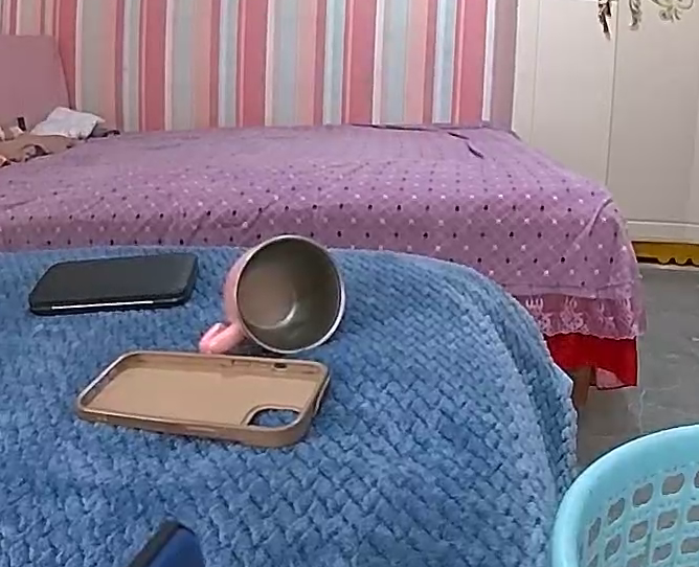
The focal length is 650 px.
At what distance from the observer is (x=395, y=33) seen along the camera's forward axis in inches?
115.14

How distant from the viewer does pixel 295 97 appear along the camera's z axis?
3.052m

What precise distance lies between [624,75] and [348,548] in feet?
8.211

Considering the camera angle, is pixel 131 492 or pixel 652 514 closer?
pixel 131 492

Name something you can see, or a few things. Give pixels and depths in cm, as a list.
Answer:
- white wardrobe [671, 46]: 224.3 cm

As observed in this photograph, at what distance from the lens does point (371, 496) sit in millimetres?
278

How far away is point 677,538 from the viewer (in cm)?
32.2

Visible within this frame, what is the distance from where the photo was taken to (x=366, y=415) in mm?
349

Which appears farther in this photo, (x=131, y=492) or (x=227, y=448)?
(x=227, y=448)

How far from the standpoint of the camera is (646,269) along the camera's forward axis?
240.5 cm

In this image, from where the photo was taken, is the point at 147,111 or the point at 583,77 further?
the point at 147,111

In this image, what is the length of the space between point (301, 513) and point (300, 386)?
0.380 feet

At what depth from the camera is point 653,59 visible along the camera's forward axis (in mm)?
2267

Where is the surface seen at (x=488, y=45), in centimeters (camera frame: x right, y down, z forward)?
(62.8, -115.2, 290.1)

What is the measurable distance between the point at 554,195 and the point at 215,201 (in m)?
0.628

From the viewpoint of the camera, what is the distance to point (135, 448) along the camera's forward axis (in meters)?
0.329

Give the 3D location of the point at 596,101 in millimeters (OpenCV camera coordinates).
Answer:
(950, -734, 2343)

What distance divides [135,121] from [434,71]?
1.526m
